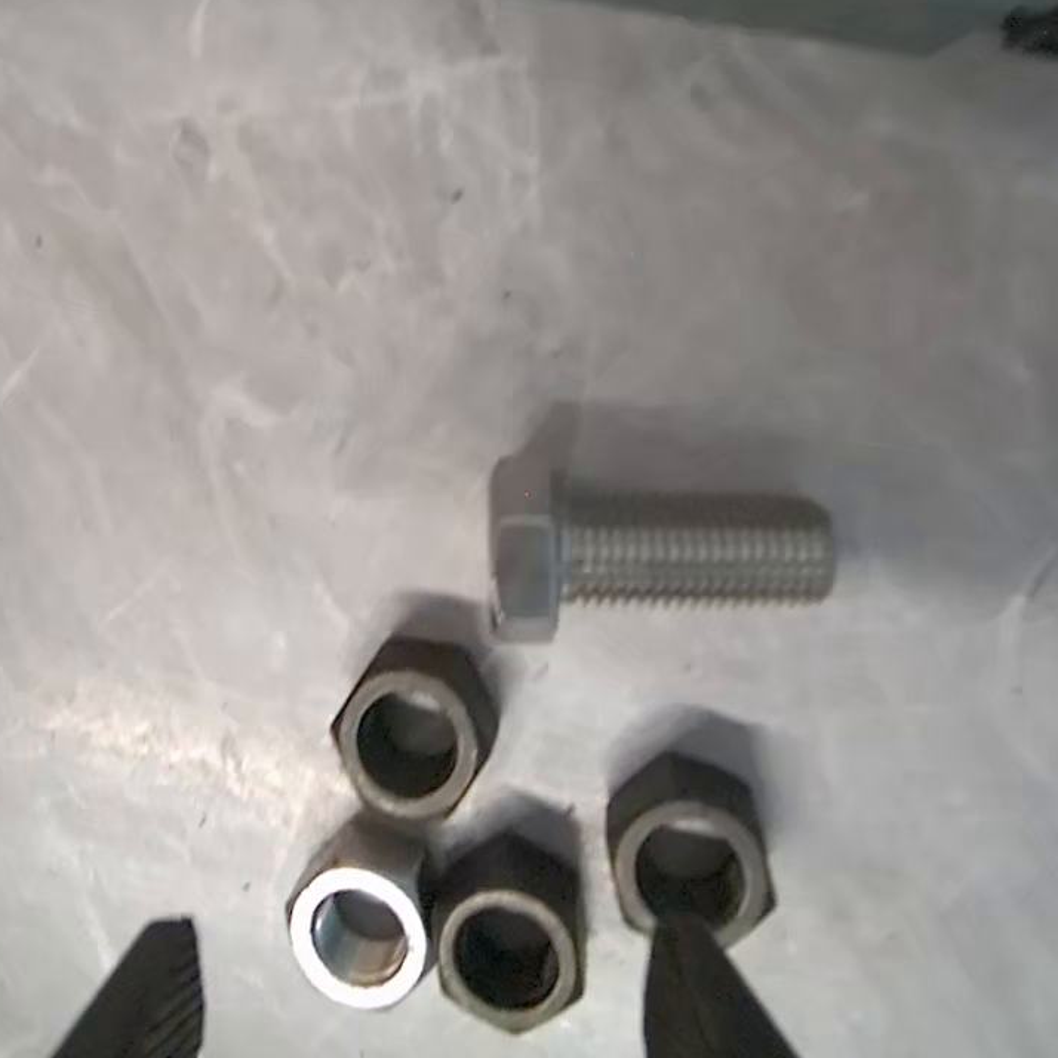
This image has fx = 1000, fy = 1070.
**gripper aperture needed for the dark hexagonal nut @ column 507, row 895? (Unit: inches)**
0.9 inches

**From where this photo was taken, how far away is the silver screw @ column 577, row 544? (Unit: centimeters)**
14.4 centimeters

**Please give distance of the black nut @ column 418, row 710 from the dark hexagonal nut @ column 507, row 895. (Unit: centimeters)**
3.0 centimeters

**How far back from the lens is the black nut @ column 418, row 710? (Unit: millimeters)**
170 millimeters

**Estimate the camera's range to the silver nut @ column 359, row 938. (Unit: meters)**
0.171 meters

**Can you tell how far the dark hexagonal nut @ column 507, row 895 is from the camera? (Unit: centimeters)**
15.7 centimeters

